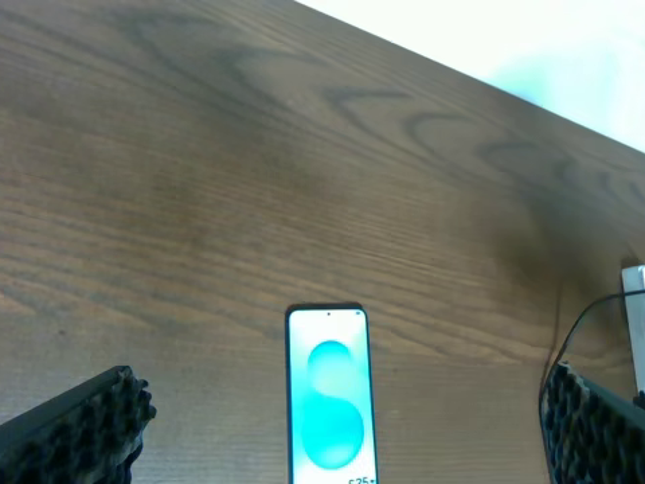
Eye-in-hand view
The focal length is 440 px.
1. Of point x=367, y=54 and point x=355, y=374, which one is farther from the camera?
point x=367, y=54
2. What distance is point x=40, y=420 from the camera at, in centimeters?
7.3
3. Give me the range from the camera to point x=343, y=297. Measure in centimeters.
39.8
4. From where this photo was taken, how far away is point x=266, y=188, in centimeters?
39.6
5. dist point x=40, y=420 to point x=355, y=374, in centimeters?
32.2
6. Estimate depth: point x=207, y=246. Measure in centimeters.
36.3
7. What is the depth value of point x=432, y=250, in centimeters?
45.1
